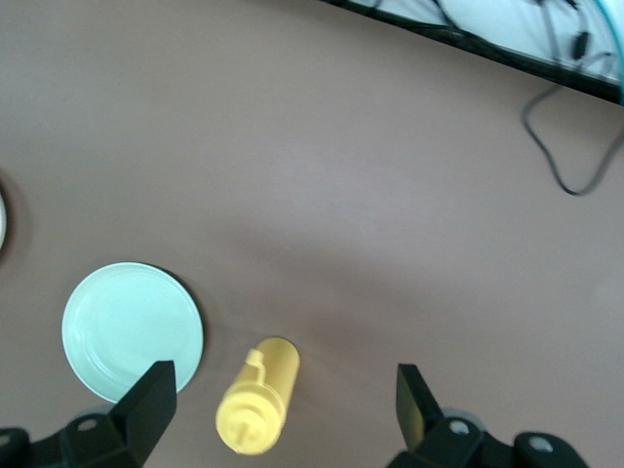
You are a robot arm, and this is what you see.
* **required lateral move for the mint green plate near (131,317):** left
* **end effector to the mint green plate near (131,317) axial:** 35 centimetres
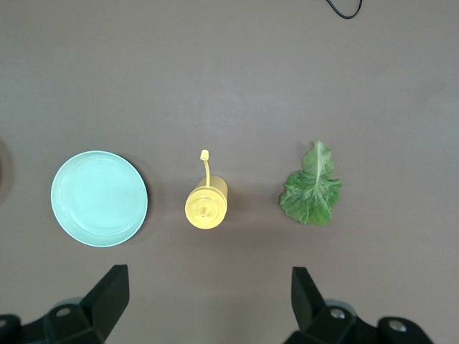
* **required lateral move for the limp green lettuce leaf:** right
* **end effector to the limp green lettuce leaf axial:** 39 centimetres
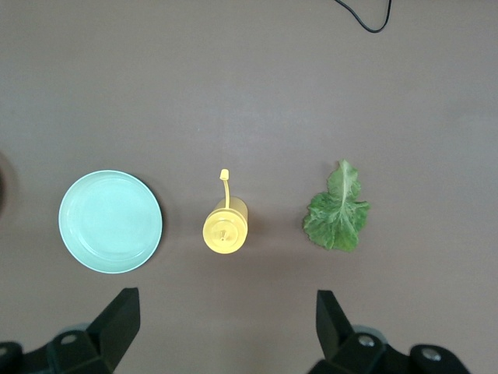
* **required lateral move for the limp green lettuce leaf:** right
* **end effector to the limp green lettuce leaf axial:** 40 centimetres
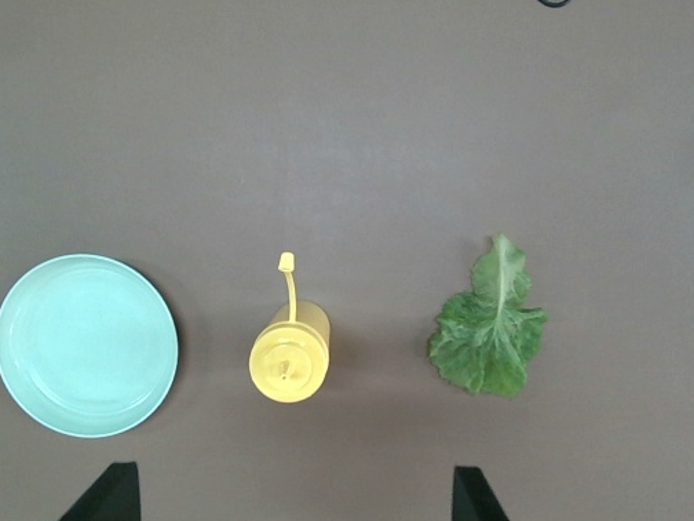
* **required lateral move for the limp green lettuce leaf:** right
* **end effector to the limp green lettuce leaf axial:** 40 centimetres
